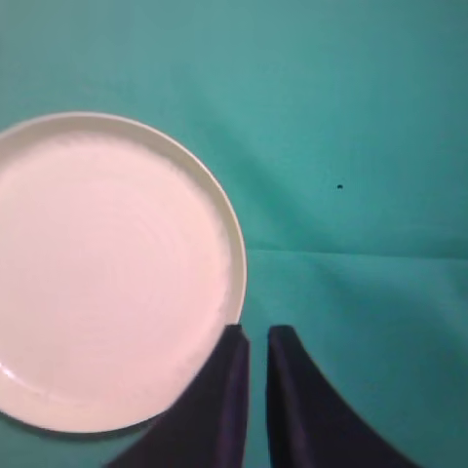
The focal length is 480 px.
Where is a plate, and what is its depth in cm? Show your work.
Location: (93, 274)
Endpoints: (96, 113), (96, 432)
Span in the image = 432 - 113 = 319 px
True span ~ 19.8 cm
Depth = focal length * true span / span in the image = 480 * 19.8 / 319 = 29.8 cm
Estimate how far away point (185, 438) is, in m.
0.070
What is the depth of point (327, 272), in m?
0.324
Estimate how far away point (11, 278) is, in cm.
30.9
